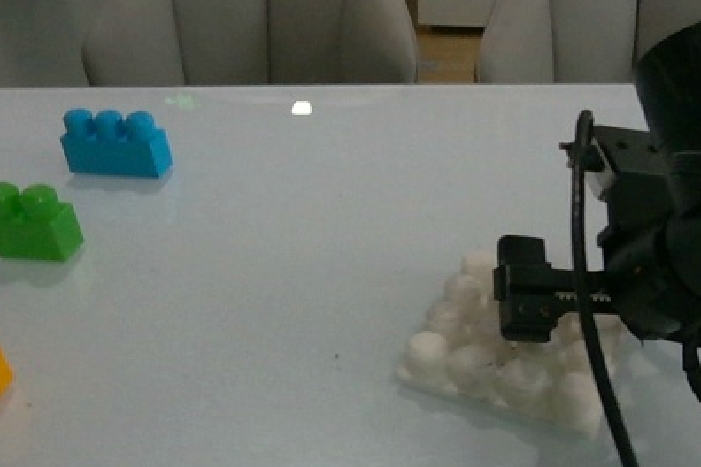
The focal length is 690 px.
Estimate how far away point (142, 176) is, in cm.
65.1
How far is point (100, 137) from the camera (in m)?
0.649
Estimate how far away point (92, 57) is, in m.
0.974
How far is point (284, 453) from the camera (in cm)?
40.7
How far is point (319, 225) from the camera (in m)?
0.586
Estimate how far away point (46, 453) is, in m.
0.416
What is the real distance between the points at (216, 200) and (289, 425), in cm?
30.3
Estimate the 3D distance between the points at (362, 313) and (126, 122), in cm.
33.7
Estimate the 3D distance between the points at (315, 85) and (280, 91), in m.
0.065
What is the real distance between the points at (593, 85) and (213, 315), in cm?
64.8
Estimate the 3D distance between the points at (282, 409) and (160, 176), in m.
0.316
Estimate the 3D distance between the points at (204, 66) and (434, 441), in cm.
79.6
